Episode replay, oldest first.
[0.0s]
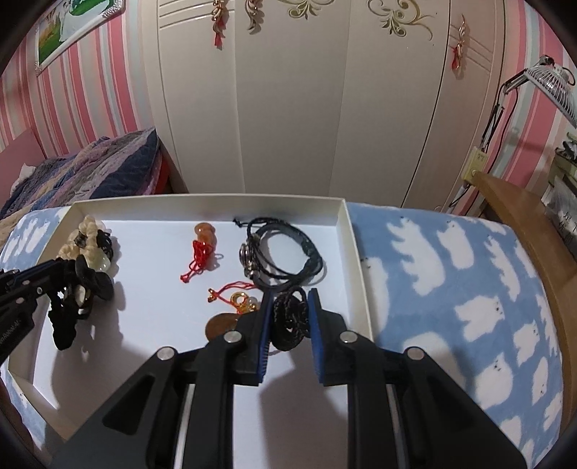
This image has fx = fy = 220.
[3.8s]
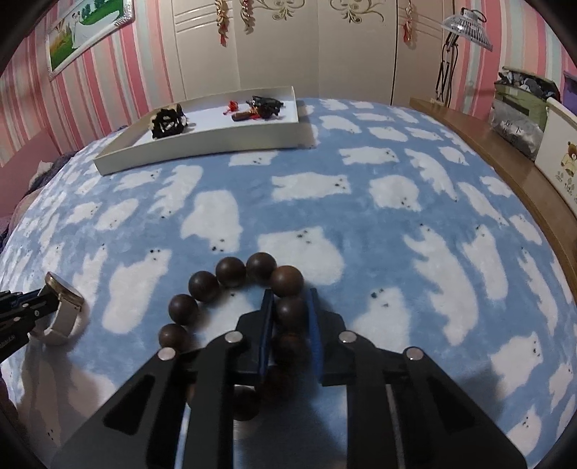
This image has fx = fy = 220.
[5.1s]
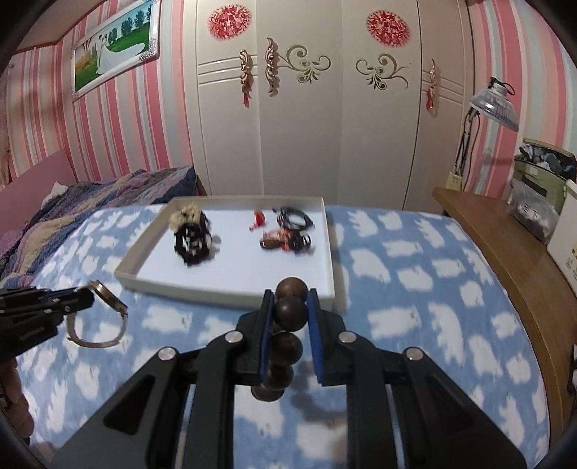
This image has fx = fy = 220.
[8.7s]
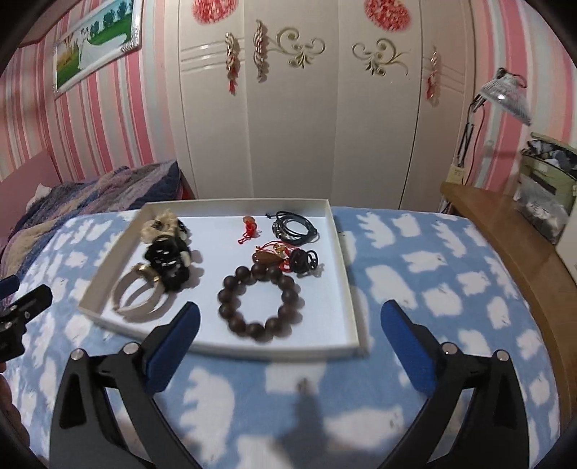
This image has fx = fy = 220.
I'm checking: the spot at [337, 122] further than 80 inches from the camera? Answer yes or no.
no

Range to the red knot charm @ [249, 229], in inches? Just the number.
12.8

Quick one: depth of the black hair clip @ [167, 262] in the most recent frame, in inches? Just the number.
9.9

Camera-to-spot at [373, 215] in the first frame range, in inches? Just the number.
8.9

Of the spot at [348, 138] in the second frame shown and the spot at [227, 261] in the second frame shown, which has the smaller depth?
spot at [227, 261] in the second frame shown

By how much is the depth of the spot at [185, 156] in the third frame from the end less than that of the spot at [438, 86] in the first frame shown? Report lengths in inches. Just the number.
13.0

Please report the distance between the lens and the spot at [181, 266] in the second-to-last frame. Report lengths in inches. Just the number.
13.0

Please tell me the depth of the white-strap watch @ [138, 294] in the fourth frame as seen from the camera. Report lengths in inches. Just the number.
9.4

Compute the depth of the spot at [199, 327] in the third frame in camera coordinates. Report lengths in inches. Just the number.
9.7

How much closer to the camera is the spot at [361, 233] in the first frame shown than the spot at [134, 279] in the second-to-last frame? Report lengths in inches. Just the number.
2.0

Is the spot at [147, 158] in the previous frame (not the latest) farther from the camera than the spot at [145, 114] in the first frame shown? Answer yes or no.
yes

